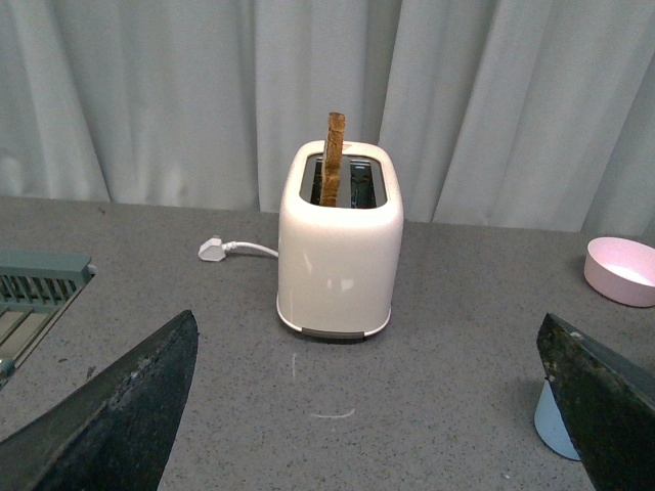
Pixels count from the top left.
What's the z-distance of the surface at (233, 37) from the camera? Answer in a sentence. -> The distance between the lens and the surface at (233, 37) is 58.0 cm.
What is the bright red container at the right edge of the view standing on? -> It's pink, not bright red, and it's on the grey surface.
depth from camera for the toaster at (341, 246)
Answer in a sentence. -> The camera sees the toaster at (341, 246) at a depth of 39.5 cm.
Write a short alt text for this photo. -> A cream toaster with a slice of bread sticking out stands on a grey speckled surface between two dark gripper fingers.
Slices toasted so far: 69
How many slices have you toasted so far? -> 69 slices
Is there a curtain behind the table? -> Yes, a pale one.
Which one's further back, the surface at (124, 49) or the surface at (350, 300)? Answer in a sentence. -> Of the surface at (124, 49) and the surface at (350, 300), the more distant from the viewpoint is the surface at (124, 49).
